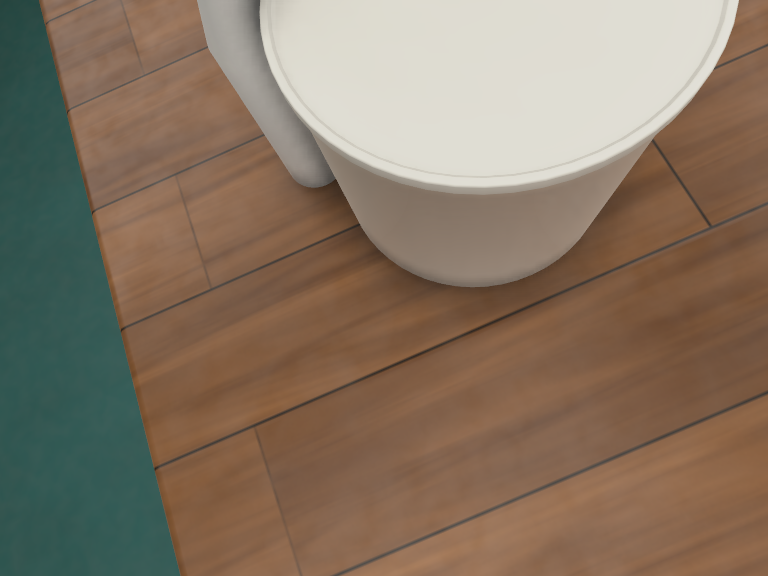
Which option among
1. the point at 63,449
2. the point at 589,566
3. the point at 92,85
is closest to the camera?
the point at 589,566

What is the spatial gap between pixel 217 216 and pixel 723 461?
1.646 feet

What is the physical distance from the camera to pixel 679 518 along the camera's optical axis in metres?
0.392

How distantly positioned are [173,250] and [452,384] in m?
0.310

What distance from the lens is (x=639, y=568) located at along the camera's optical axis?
0.387 metres

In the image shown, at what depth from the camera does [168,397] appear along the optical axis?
475 mm

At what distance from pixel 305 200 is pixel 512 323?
236mm

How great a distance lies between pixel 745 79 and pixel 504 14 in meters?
0.346

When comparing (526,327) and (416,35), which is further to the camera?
(526,327)

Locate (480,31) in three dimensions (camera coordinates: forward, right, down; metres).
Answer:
(0.277, 0.053, -0.141)

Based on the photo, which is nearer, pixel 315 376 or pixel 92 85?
pixel 315 376

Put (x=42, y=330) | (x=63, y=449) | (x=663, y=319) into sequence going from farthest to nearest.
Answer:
(x=42, y=330) → (x=63, y=449) → (x=663, y=319)

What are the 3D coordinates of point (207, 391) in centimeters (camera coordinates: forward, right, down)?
(47.1, -16.5, 9.7)

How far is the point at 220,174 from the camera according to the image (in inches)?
20.92

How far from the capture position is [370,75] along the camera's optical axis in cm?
27.9

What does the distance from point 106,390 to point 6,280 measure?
0.481 meters

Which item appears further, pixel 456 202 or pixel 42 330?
pixel 42 330

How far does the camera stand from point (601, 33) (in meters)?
0.266

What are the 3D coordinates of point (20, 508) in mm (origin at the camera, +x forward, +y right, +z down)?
(1269, -915, 555)

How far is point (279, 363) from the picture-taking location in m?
0.468

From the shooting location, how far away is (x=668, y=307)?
434 mm

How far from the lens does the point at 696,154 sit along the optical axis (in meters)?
0.466

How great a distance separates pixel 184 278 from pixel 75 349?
1.082m
